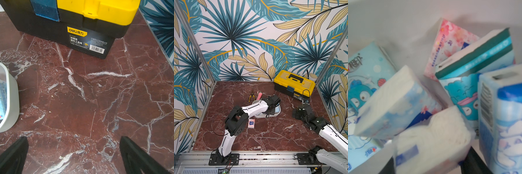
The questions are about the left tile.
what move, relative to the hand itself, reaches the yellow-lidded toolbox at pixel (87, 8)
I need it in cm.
Relative to the jaws and in their own frame, the yellow-lidded toolbox at pixel (87, 8) is 2.4cm right, 12.6cm up and 16.1cm forward.

